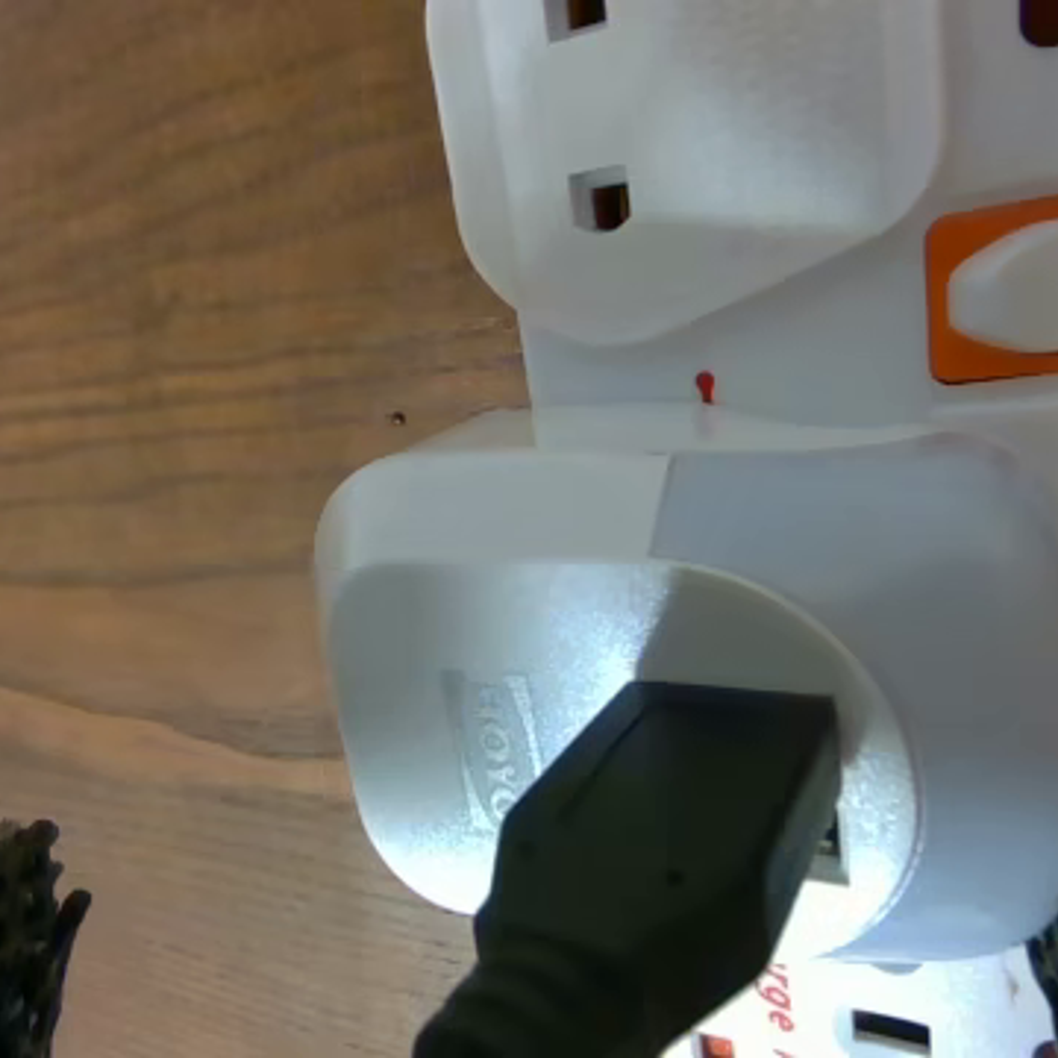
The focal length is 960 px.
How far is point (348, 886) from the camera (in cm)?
18.8
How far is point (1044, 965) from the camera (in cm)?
6.9
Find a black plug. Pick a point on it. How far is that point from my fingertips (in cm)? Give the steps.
Where the fingertips would meet: pixel (491, 874), depth ≈ 9.5 cm
Black plug: pixel (662, 833), depth ≈ 5.6 cm
Forward = object depth − fingertip depth = 5.6 − 9.5 = -3.9 cm
Right of the fingertips ≈ 1.0 cm
Down from the fingertips ≈ -1.7 cm
Straight-line distance = √(forward² + right² + down²) = √((-3.9)² + 1.0² + (-1.7)²) = 4.4 cm
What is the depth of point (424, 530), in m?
0.084
